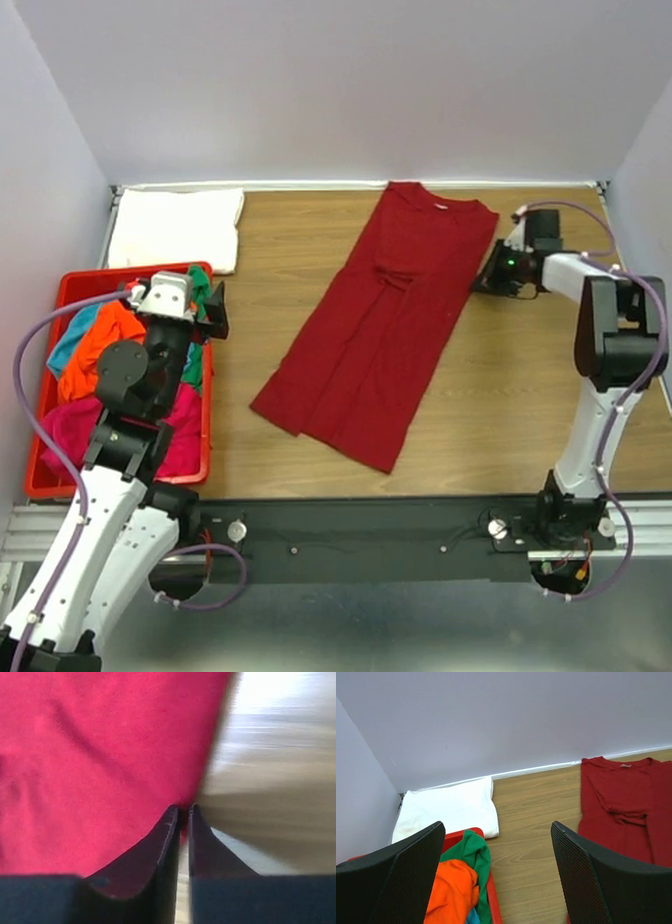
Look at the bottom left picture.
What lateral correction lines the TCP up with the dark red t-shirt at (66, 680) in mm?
I'd say 54 millimetres left.
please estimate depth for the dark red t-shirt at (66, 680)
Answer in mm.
Maybe 166 millimetres.
